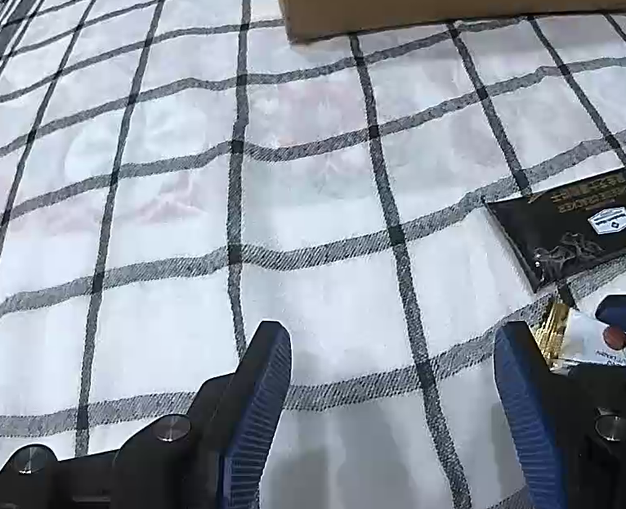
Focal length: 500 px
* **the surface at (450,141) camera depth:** 204 mm.
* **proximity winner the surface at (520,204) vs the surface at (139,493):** The surface at (139,493).
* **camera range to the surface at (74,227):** 199 mm.
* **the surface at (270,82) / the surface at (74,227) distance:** 116 mm.
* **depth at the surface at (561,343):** 143 mm.
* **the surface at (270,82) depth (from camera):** 236 mm.
